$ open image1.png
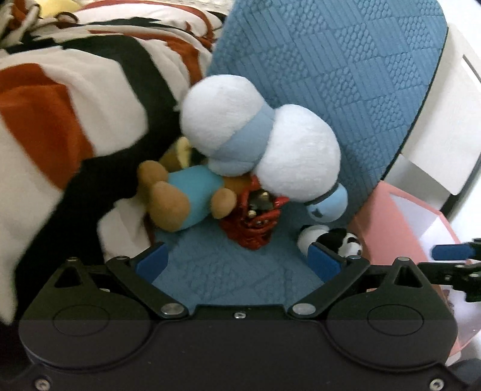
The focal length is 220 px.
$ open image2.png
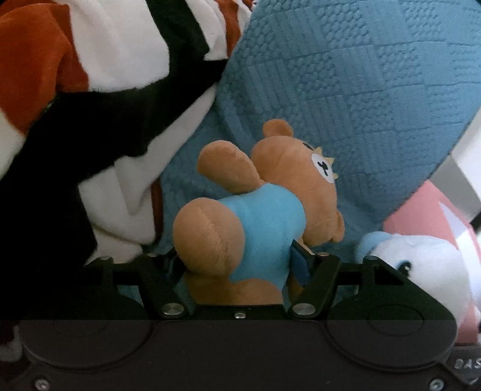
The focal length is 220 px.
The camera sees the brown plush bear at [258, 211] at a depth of 0.14 m.
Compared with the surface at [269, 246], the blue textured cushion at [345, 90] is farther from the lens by 0.13 m.
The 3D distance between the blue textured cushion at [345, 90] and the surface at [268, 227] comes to 0.23 m.
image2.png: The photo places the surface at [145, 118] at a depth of 0.17 m.
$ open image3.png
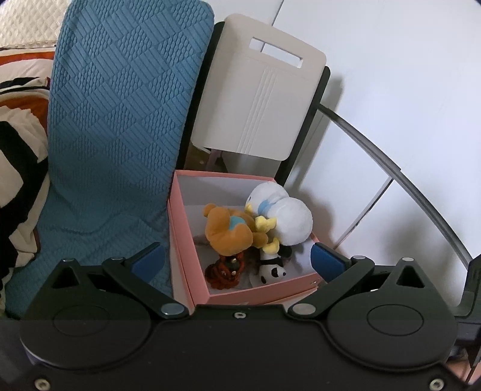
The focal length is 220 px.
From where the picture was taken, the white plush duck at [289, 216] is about 0.46 m away.
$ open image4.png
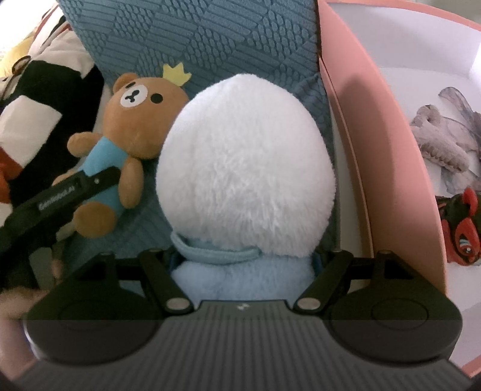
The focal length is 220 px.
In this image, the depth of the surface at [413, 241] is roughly 0.08 m.
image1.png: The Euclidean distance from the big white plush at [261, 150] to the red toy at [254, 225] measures 0.09 m.
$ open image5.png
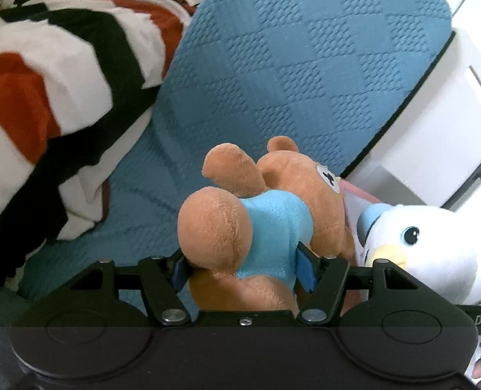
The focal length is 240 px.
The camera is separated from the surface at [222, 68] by 0.35 m.
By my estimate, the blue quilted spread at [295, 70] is 0.33 m from the camera.
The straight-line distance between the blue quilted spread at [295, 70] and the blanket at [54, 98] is 0.33 m.
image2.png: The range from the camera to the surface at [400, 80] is 0.22 m.
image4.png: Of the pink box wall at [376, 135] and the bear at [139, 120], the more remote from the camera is the bear.
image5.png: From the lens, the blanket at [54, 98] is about 0.20 m away.
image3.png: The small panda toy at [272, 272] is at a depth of 0.48 m.
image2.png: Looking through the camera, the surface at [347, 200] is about 0.34 m away.
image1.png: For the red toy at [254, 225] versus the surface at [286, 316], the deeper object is the red toy at [254, 225].
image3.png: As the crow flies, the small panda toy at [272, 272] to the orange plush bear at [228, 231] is 0.16 m.
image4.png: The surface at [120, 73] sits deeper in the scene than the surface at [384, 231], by 0.17 m.
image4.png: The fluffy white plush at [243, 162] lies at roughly 0.09 m from the camera.
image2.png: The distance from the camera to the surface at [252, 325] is 0.06 m.
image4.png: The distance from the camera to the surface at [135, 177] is 0.20 m.
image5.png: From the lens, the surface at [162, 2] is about 0.44 m away.
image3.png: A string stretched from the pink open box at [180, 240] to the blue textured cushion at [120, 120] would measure 0.30 m.
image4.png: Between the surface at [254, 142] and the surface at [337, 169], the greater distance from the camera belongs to the surface at [337, 169].
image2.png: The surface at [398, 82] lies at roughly 0.23 m from the camera.
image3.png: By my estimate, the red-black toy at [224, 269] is 0.42 m from the camera.
